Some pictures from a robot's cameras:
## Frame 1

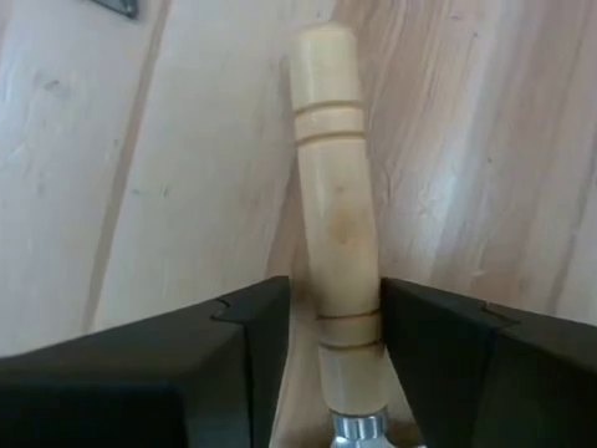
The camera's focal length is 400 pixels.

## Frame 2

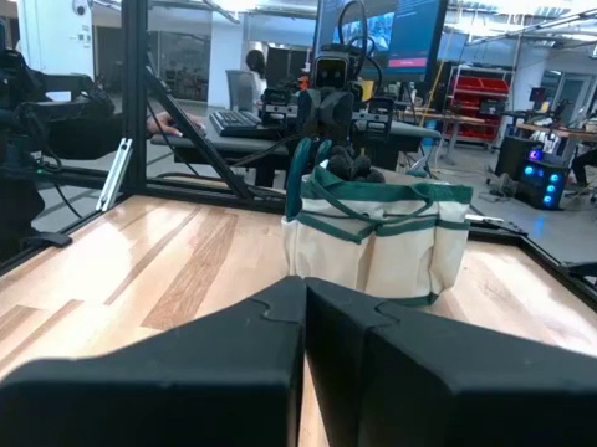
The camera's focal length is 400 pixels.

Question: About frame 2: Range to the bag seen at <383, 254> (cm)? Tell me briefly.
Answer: Roughly 44.8 centimetres.

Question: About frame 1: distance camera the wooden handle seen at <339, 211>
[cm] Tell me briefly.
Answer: The depth is 9.1 centimetres.

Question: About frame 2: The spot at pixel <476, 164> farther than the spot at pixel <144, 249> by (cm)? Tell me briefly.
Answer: Around 485.9 centimetres, I think.

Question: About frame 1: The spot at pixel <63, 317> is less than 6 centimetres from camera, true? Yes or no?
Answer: No

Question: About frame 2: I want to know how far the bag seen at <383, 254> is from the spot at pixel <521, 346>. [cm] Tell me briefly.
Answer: That's roughly 39.8 centimetres.

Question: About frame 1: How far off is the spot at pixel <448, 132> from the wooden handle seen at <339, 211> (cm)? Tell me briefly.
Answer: Roughly 3.8 centimetres.

